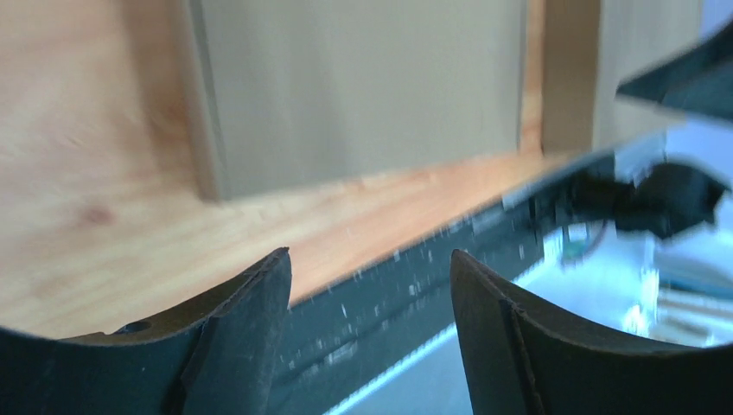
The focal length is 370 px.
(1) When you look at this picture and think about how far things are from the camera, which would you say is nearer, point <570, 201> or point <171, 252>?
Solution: point <171, 252>
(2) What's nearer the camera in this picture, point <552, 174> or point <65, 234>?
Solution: point <65, 234>
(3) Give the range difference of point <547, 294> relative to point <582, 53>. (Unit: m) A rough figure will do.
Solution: 0.14 metres
